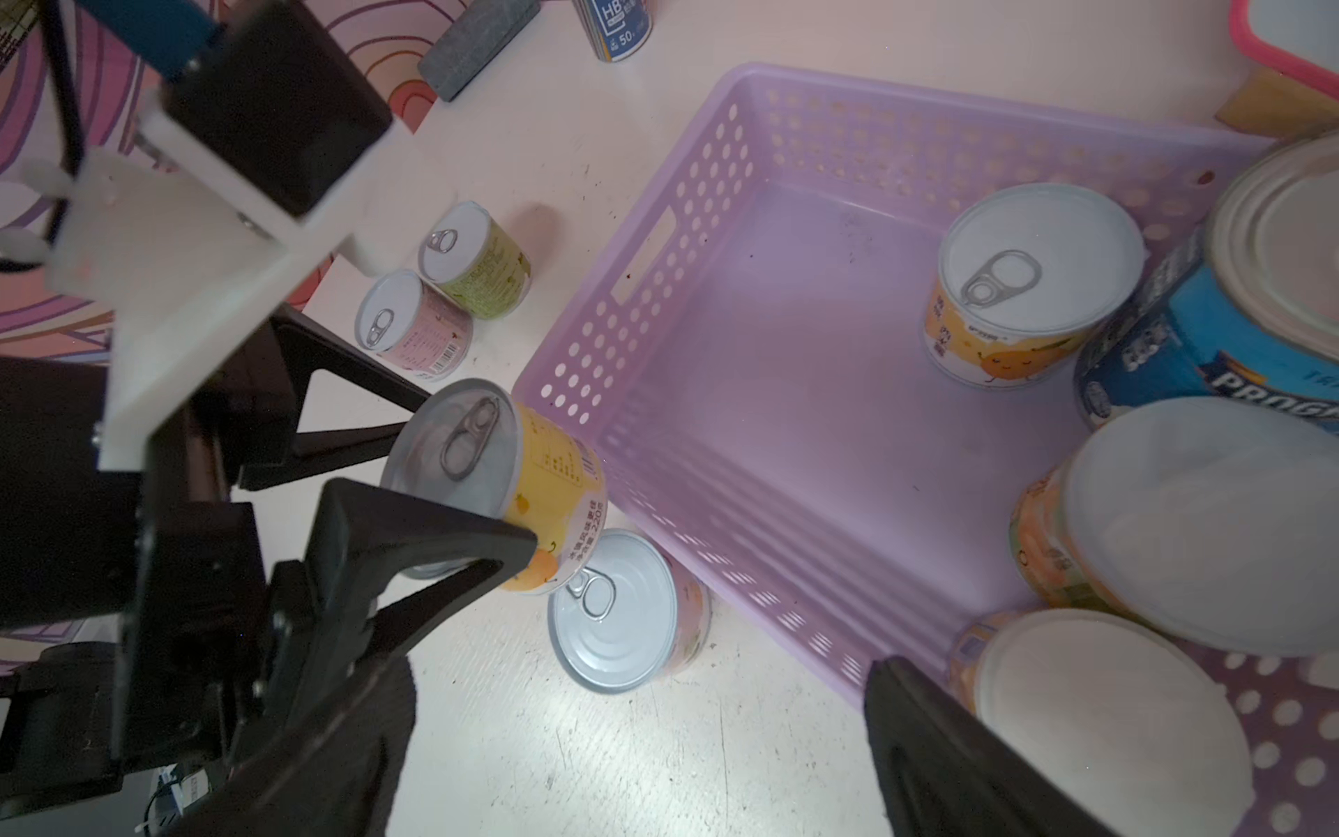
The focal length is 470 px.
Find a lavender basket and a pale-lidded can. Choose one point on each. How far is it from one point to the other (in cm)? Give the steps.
Lavender basket: pixel (820, 472), depth ≈ 28.5 cm
Pale-lidded can: pixel (481, 455), depth ≈ 18.2 cm
Gap in the image plane ≈ 17.1 cm
Depth gap = 28.5 - 18.2 = 10.3 cm
Distance = √(gap in the image plane² + depth gap²) = √(17.1² + 10.3²) = 20.0 cm
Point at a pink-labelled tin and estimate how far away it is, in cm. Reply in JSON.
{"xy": [411, 326], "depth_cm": 39.2}
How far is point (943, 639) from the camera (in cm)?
23.6
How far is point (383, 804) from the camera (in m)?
0.085
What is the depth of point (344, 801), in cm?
7.7
